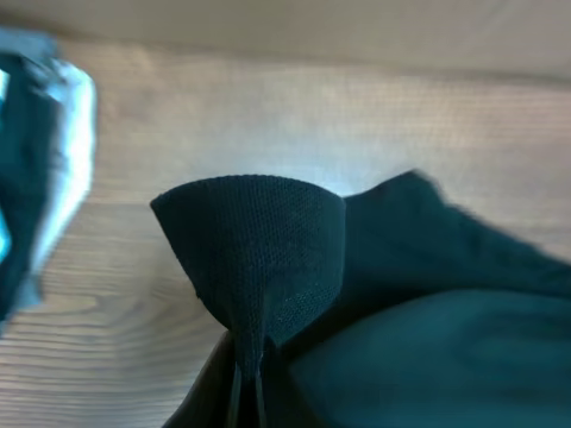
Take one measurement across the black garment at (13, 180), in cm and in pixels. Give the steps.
Actual size ≈ 19.8 cm
Endpoints: (12, 54), (15, 302)
Apparent size = √((15 − 12)² + (302 − 54)²) = 248 px
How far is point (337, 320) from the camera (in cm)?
32.9
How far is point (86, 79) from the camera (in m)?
0.361
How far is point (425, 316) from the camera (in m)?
0.329
